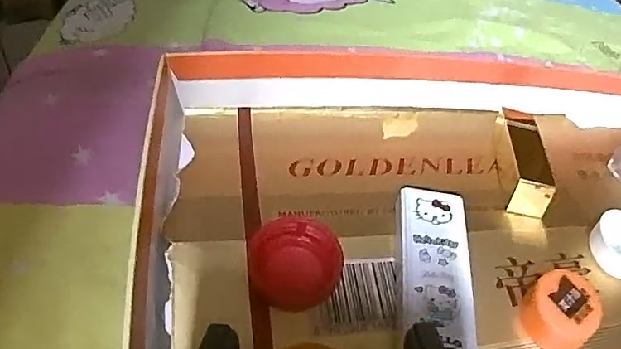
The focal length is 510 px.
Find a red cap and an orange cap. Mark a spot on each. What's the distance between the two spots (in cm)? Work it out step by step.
Red cap: pixel (291, 260), depth ~ 16.4 cm
Orange cap: pixel (562, 310), depth ~ 16.2 cm
Gap across the image ~ 9.6 cm
Depth gap = 16.4 - 16.2 = 0.2 cm
Total distance = sqrt(gap across the image**2 + depth gap**2) = sqrt(9.6**2 + 0.2**2) = 9.6 cm
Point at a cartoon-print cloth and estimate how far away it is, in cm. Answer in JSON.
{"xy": [66, 157], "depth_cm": 20.7}
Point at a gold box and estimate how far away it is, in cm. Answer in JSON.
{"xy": [529, 169], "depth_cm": 20.3}
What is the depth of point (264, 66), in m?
0.225
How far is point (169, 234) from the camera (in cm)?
18.0
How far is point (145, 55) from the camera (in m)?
0.271
